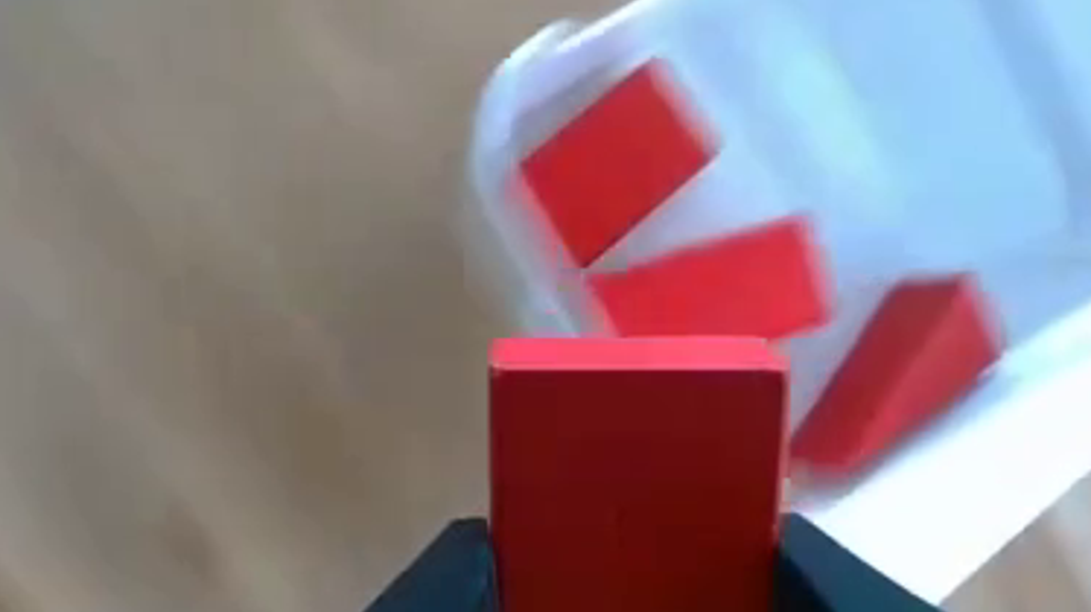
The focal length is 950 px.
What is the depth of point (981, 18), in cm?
29.1
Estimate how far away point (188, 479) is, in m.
0.234
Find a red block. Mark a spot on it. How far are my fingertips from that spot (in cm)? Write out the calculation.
Where the fingertips would meet: pixel (621, 561), depth: about 10.9 cm
Red block: pixel (616, 161), depth: about 24.0 cm
Forward = object depth - fingertip depth = 24.0 - 10.9 = 13.1 cm
Right of the fingertips: about 1.1 cm
Down from the fingertips: about -7.9 cm
Total distance = sqrt(forward^2 + right^2 + down^2) = sqrt(13.1^2 + 1.1^2 + (-7.9)^2) = 15.3 cm
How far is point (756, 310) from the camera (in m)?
0.241
